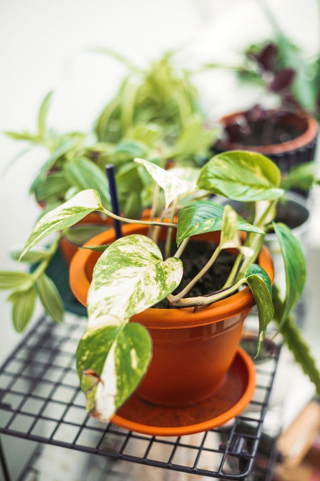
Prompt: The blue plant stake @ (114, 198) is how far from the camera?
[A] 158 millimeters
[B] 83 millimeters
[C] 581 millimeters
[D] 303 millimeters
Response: [C] 581 millimeters

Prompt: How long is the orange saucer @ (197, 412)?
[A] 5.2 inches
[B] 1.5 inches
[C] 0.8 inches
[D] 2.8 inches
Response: [A] 5.2 inches

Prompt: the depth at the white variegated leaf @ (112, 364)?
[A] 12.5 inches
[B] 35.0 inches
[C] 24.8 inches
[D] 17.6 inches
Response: [D] 17.6 inches

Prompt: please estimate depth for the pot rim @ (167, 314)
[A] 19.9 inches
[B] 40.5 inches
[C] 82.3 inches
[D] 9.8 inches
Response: [A] 19.9 inches

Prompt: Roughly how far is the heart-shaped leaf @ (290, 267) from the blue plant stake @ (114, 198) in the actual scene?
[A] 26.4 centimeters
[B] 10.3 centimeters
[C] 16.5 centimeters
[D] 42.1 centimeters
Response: [C] 16.5 centimeters

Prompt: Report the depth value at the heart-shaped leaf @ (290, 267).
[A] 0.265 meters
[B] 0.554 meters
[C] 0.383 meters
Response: [B] 0.554 meters

